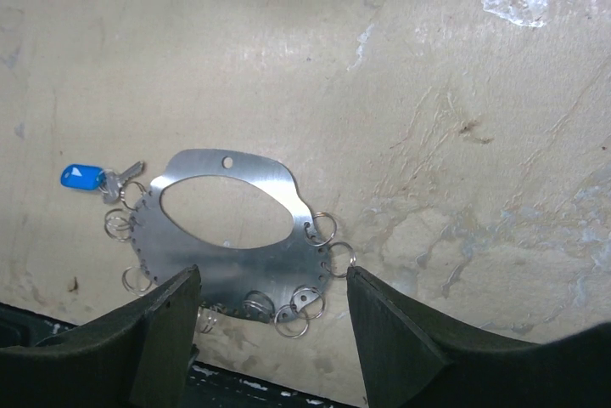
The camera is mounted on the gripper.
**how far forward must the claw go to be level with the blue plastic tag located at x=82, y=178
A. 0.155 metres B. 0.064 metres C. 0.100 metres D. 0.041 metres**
A

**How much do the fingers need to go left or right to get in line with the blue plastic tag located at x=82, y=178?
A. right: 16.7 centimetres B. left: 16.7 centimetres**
B

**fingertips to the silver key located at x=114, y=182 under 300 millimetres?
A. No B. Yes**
B

